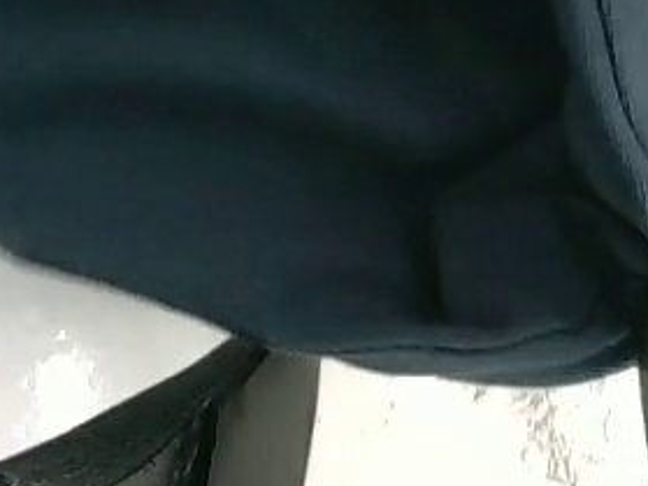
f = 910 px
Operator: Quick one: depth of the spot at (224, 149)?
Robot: 138 mm
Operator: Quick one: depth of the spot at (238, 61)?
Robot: 132 mm
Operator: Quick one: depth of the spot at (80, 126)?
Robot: 134 mm
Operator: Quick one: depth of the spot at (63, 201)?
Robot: 136 mm
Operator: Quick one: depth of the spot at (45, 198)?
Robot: 136 mm
